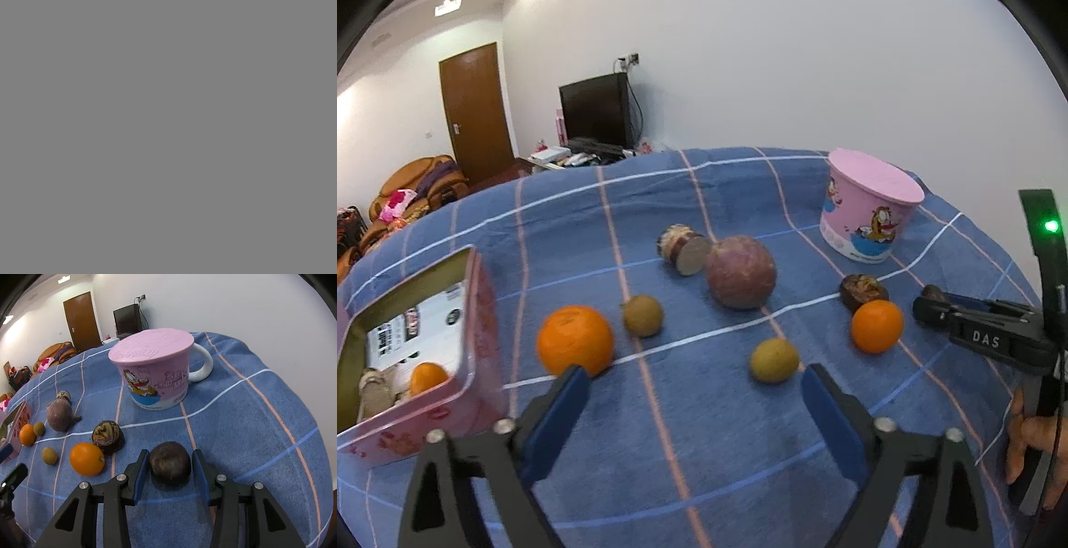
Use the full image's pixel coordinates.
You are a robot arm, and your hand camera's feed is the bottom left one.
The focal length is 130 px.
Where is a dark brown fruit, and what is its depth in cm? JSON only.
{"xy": [170, 463], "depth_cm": 10.1}
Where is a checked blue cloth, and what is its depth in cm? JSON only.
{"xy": [242, 422], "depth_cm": 11.0}
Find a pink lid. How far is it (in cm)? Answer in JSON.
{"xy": [151, 347], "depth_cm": 12.0}
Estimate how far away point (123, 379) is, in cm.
14.4
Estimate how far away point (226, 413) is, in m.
0.129
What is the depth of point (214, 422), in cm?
13.6
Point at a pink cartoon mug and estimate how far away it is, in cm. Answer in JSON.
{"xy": [156, 373], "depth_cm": 12.2}
